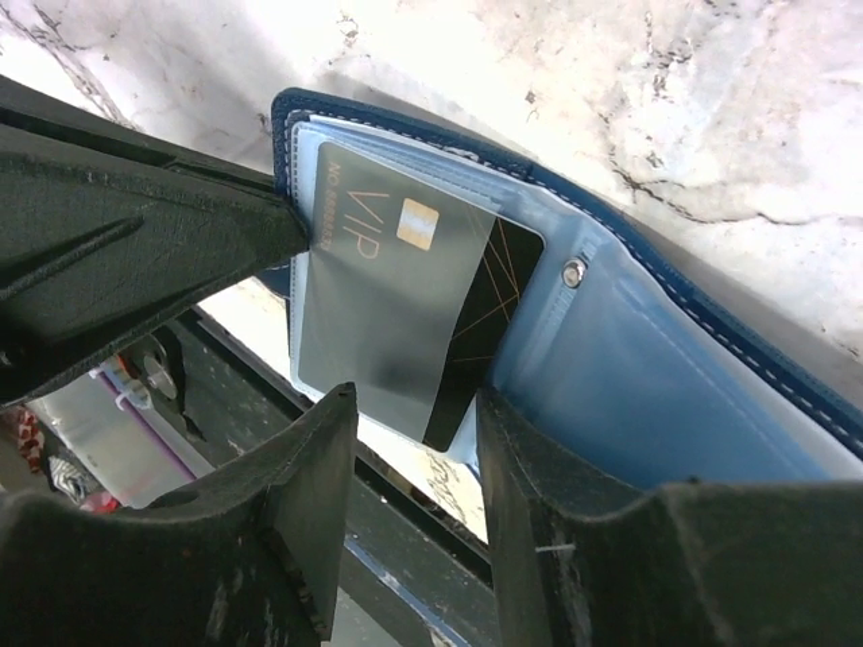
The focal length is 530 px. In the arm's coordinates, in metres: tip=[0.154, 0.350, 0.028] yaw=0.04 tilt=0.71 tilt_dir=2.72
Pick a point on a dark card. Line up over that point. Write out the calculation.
Dark card: pixel (405, 297)
Spot straight below the gripper: (418, 393)
Gap right in the picture: about -0.002 m
Gap up in the picture: about 0.031 m
Picture right, in the arm's axes = (cos(yaw), sin(yaw)) = (cos(0.04), sin(0.04)) = (0.999, 0.040)
Picture up, in the arm's axes = (-sin(yaw), cos(yaw)) = (-0.040, 0.999)
Move = gap right * picture right + gap up * picture up = -0.002 * (0.999, 0.040) + 0.031 * (-0.040, 0.999) = (-0.003, 0.031) m
Target = tip + move = (0.154, 0.350) + (-0.003, 0.031) = (0.151, 0.381) m
Distance to move = sqrt((-0.003)^2 + 0.031^2) = 0.031 m
Lined up to begin with (within 0.02 m)? 0.031 >= 0.02, so no
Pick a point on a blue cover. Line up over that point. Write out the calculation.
Blue cover: pixel (674, 391)
Spot straight below the gripper: (418, 393)
Gap right in the picture: about 0.064 m
Gap up in the picture: about 0.030 m
Picture right, in the arm's axes = (cos(yaw), sin(yaw)) = (cos(0.04), sin(0.04)) = (0.999, 0.040)
Picture up, in the arm's axes = (-sin(yaw), cos(yaw)) = (-0.040, 0.999)
Move = gap right * picture right + gap up * picture up = 0.064 * (0.999, 0.040) + 0.030 * (-0.040, 0.999) = (0.063, 0.033) m
Target = tip + move = (0.154, 0.350) + (0.063, 0.033) = (0.217, 0.383) m
Distance to move = sqrt(0.063^2 + 0.033^2) = 0.071 m
Lined up to begin with (within 0.02 m)? 0.071 >= 0.02, so no
